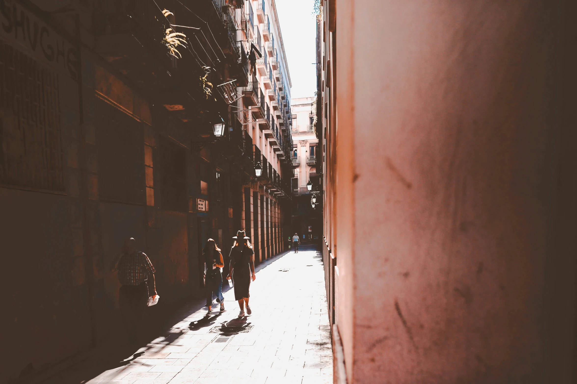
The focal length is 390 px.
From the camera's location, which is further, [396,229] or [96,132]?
[96,132]

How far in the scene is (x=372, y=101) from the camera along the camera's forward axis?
1.69m

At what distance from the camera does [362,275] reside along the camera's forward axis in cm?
169

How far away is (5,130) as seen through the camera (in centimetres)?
502

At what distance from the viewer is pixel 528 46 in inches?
60.7

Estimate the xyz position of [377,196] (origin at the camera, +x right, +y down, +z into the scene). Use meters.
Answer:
(0.38, 0.02, 1.68)

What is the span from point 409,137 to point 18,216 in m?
5.32

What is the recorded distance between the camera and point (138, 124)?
8945 millimetres

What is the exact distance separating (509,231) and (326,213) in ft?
24.2

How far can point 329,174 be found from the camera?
630 cm

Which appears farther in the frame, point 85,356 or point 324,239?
point 324,239

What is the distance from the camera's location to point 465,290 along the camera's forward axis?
158 centimetres

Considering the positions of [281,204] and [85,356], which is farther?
[281,204]

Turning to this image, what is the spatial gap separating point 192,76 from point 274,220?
22101 mm

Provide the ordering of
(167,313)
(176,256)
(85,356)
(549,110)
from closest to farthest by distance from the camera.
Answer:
1. (549,110)
2. (85,356)
3. (167,313)
4. (176,256)

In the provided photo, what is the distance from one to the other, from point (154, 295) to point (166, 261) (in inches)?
132

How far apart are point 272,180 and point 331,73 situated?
23778 mm

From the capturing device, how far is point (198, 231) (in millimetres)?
12648

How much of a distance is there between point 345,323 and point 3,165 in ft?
15.9

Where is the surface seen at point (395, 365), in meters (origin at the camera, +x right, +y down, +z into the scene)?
(0.45, 0.73, 1.64)

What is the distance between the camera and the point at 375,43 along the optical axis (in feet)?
5.54

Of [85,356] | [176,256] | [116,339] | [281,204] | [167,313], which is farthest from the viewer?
[281,204]

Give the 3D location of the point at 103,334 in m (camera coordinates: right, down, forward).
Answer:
(-3.24, 2.50, 6.86)
